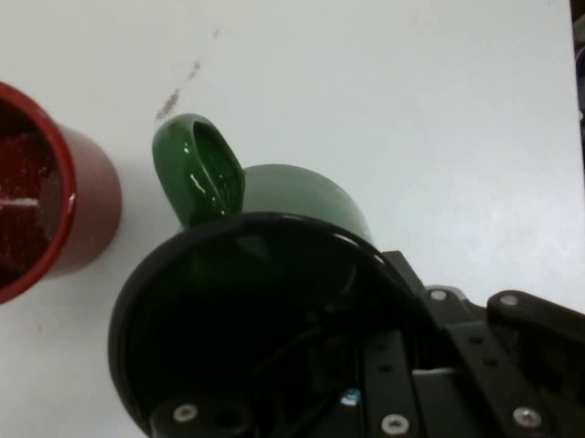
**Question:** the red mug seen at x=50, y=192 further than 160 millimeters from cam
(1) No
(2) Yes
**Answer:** 2

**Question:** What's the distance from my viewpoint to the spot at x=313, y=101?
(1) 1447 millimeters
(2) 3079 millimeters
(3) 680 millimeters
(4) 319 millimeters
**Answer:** 4

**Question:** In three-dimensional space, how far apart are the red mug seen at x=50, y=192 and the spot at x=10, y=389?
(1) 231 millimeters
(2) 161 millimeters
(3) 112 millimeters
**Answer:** 3

